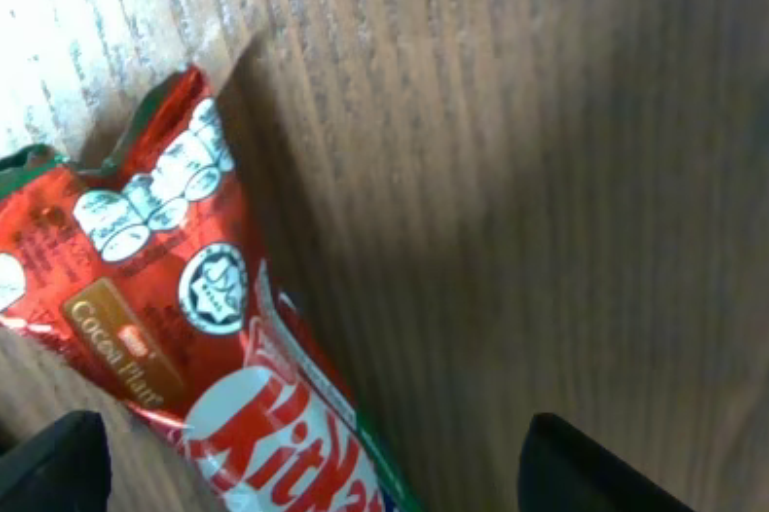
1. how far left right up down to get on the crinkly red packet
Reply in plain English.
It needs 0.8 inches to the left and 1.6 inches up.
